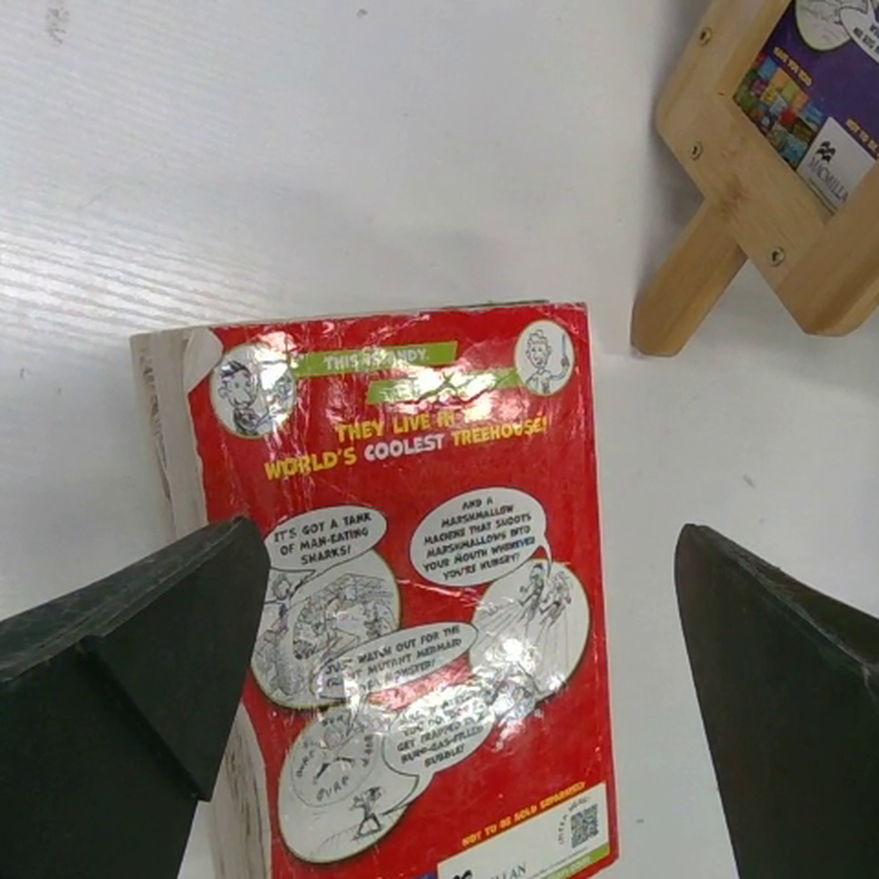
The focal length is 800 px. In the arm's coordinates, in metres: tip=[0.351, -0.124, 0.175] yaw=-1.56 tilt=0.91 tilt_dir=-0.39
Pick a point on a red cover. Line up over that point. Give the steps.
Red cover: pixel (398, 425)
Going straight down, the gripper lands at: (358, 492)
Error right in the picture ≈ 0.012 m
Error up in the picture ≈ 0.018 m
Picture right, in the arm's axes = (cos(yaw), sin(yaw)) = (cos(-1.56), sin(-1.56)) = (0.011, -1.000)
Picture up, in the arm's axes = (-sin(yaw), cos(yaw)) = (1.000, 0.011)
Move = error right · picture right + error up · picture up = 0.012 · (0.011, -1.000) + 0.018 · (1.000, 0.011) = (0.018, -0.012) m
Goal = tip + move = (0.351, -0.124) + (0.018, -0.012) = (0.369, -0.136) m
Length of the move = √(0.018² + (-0.012)²) = 0.022 m
Lined up before the move (within 0.02 m)? 0.022 ≥ 0.02, so no
